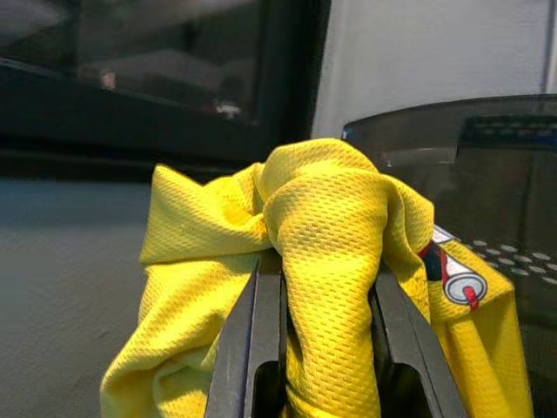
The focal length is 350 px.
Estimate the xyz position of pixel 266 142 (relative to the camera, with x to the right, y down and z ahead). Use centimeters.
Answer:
(-2.1, -11.1, 62.8)

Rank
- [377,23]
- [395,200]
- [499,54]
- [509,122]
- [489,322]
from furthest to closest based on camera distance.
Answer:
[377,23]
[499,54]
[509,122]
[489,322]
[395,200]

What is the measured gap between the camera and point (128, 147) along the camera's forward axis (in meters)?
0.43

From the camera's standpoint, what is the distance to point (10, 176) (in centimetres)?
34.3

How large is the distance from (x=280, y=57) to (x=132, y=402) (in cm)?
62.3

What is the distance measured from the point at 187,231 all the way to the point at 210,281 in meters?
0.02

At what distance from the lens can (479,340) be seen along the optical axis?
112mm

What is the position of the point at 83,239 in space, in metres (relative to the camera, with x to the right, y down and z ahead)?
(-0.223, 0.039, 0.401)

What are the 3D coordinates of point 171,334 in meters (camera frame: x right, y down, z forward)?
(-0.031, 0.038, 0.103)

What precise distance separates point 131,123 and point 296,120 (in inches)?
11.76

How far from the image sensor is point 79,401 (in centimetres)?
41.7

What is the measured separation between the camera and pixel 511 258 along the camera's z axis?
0.33 meters

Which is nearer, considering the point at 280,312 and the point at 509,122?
the point at 280,312

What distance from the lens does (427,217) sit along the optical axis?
105 millimetres

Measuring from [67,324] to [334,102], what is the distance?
517mm

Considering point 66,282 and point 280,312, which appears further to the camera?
point 66,282

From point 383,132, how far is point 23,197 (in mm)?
389

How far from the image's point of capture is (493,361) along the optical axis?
0.12 m

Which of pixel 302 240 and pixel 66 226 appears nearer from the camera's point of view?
pixel 302 240

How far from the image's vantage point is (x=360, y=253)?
7.7 cm

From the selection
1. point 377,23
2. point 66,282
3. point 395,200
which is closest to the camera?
point 395,200

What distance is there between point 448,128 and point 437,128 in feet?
0.04

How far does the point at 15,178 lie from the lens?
0.35 m
